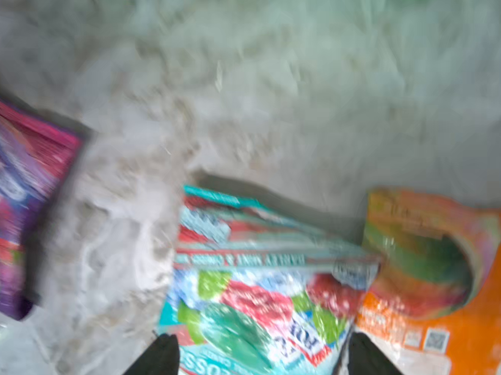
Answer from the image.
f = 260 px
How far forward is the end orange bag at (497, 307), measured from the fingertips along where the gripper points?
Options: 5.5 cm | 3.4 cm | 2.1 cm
3.4 cm
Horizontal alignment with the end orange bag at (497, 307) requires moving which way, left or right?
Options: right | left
right
